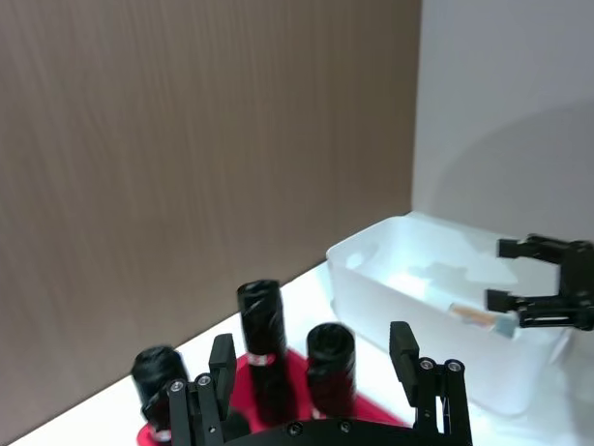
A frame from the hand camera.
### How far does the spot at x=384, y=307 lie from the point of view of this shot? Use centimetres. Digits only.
48.7

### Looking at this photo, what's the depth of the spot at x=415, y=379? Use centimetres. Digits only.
15.3

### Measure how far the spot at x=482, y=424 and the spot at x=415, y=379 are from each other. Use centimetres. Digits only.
33.9

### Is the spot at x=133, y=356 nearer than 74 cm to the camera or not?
Yes

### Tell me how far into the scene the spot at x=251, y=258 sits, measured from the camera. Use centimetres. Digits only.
62.0

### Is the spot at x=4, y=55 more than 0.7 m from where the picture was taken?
No

